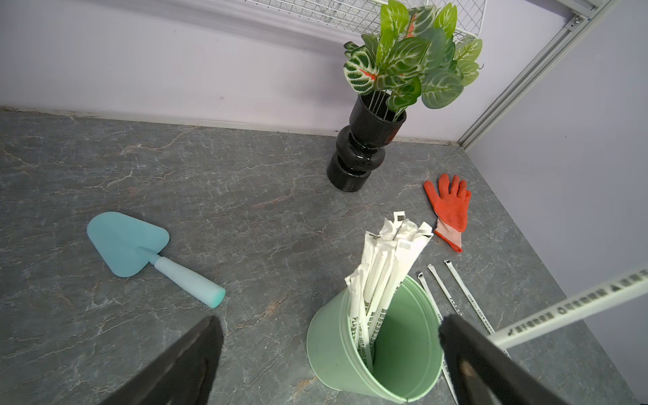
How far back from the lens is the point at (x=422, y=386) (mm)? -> 200
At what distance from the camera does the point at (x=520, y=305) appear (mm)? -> 482
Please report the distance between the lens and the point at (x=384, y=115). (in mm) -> 377
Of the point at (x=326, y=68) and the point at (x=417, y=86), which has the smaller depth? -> point at (x=417, y=86)
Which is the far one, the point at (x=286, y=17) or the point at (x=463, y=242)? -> point at (x=463, y=242)
